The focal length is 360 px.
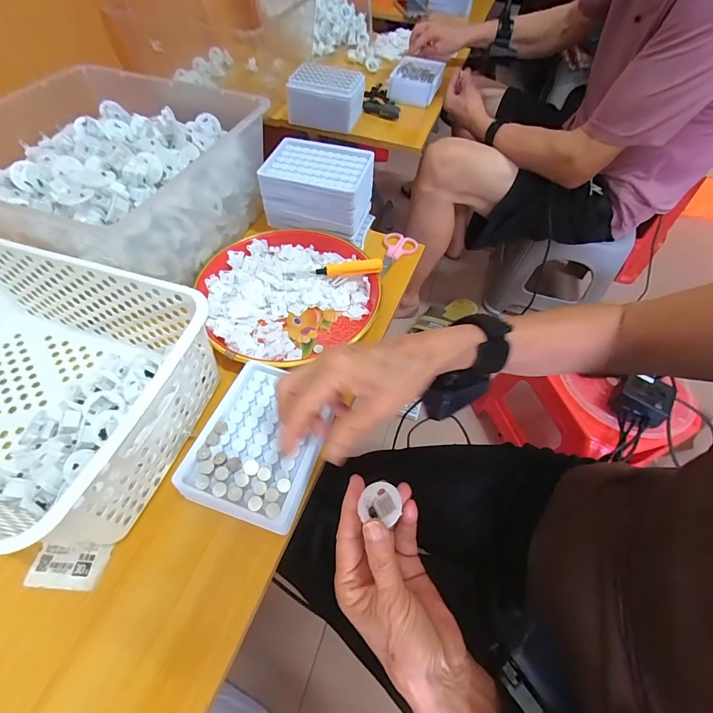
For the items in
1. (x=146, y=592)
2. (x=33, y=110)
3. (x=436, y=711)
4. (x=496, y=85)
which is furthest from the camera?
(x=496, y=85)

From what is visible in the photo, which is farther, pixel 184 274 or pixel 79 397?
pixel 184 274

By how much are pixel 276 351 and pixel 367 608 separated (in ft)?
0.828

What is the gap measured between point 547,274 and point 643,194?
0.644m

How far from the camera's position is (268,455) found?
1.015 ft

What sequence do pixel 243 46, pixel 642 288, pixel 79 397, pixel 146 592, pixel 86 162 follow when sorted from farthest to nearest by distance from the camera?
1. pixel 642 288
2. pixel 243 46
3. pixel 86 162
4. pixel 79 397
5. pixel 146 592

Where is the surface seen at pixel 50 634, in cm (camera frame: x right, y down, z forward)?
(-22.1, 20.1, 25.9)

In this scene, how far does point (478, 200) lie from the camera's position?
2.507ft

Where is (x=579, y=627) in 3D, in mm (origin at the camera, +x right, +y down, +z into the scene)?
(178, 217, 287)

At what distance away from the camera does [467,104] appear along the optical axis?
758 mm

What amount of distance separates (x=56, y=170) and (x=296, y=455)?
401 millimetres

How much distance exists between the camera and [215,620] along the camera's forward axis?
0.273 metres

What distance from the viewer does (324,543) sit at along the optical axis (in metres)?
0.496

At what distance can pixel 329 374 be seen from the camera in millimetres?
253

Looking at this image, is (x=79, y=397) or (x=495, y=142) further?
(x=495, y=142)

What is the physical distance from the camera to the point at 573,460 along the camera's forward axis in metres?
0.417

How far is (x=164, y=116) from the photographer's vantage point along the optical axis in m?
0.447

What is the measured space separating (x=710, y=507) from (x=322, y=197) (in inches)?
17.80

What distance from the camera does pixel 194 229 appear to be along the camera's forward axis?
0.414 metres

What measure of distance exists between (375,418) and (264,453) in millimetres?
116

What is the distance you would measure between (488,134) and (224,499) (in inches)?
32.94

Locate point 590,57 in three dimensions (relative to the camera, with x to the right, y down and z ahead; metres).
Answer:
(1.027, -1.309, 1.574)

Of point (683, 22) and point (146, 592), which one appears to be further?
point (683, 22)
